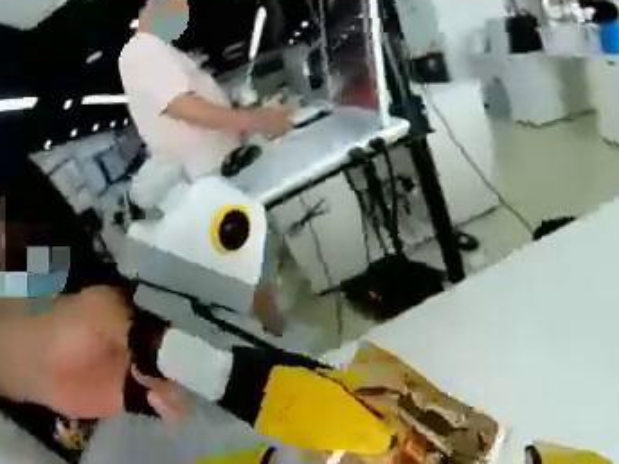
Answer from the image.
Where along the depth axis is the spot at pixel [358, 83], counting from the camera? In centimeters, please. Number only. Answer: 46
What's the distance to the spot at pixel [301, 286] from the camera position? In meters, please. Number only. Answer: 2.10
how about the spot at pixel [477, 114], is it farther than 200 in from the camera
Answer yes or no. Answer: No.
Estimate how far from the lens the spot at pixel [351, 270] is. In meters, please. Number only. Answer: 1.93
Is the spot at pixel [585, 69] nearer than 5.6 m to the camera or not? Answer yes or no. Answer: Yes.
